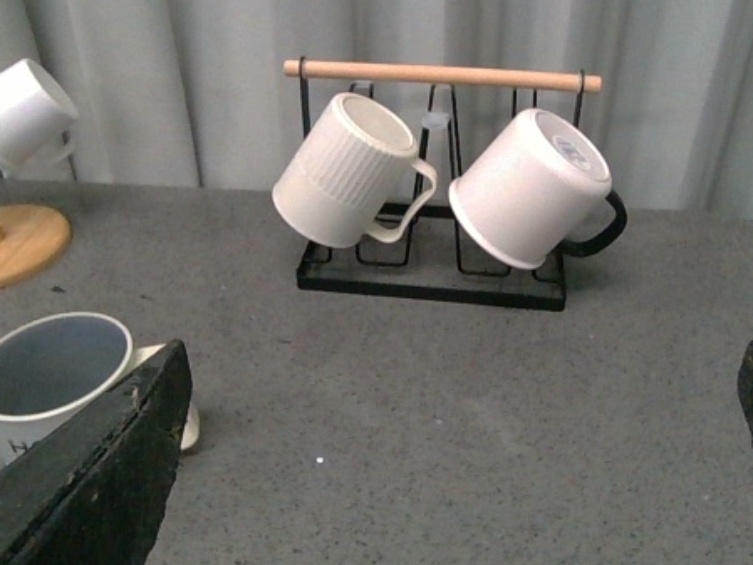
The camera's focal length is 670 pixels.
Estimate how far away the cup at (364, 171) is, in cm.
51.6
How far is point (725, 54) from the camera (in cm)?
60.5
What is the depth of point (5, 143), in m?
0.541
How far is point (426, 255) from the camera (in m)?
0.605
